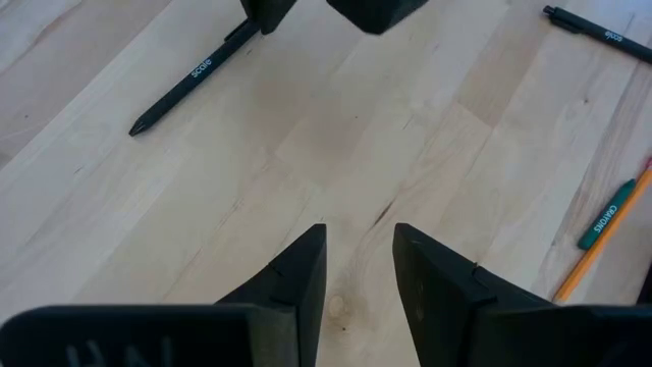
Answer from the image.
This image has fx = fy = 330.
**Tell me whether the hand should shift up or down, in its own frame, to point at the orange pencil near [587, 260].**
down

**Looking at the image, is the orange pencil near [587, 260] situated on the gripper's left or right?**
right

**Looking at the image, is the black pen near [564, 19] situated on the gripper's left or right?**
right

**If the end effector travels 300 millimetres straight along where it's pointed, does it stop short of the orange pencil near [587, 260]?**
no

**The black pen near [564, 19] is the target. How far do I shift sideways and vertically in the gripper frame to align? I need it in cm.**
right: 22.2 / up: 10.0

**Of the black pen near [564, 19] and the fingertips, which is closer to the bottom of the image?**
the fingertips

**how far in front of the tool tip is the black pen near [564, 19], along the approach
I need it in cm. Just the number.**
26.3

